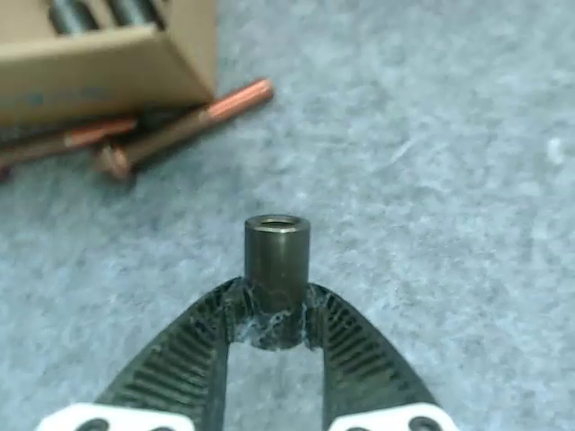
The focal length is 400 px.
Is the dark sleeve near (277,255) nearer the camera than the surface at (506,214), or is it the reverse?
the dark sleeve near (277,255)
